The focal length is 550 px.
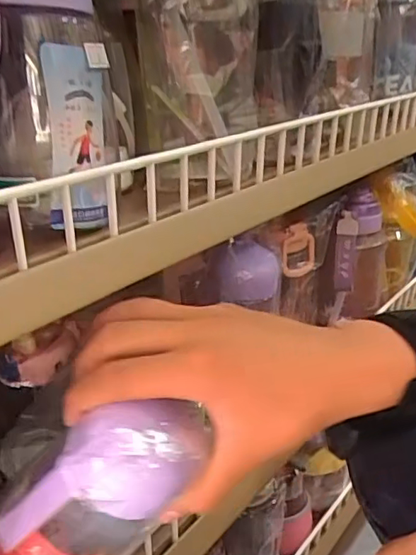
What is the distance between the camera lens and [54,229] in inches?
12.96

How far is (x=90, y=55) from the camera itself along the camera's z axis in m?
0.317

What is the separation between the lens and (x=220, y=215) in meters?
0.412

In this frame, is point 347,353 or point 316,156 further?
point 316,156

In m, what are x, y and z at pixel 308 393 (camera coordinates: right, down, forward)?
(0.052, 0.061, 0.281)

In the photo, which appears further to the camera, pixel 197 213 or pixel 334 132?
pixel 334 132

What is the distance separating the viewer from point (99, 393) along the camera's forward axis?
0.892 ft

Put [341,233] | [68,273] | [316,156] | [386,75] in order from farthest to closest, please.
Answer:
1. [386,75]
2. [341,233]
3. [316,156]
4. [68,273]

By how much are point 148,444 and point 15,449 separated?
20.9 centimetres

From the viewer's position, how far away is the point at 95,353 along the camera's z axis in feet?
0.973

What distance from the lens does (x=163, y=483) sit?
0.265 m

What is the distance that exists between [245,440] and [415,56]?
0.745 metres

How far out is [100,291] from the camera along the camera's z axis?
32.4cm

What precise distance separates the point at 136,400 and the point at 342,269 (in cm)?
51.0

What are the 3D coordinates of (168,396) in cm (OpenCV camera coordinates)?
(-2.0, 6.0, 27.4)

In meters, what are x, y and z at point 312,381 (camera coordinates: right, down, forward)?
(0.055, 0.054, 0.282)

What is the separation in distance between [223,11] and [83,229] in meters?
0.214

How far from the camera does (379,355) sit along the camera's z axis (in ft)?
0.959

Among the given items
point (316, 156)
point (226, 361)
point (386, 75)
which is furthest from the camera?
point (386, 75)

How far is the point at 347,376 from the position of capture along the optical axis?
0.286 metres

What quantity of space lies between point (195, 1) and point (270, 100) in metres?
0.120

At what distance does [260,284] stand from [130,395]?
26.4 centimetres

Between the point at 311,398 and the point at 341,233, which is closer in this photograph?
the point at 311,398
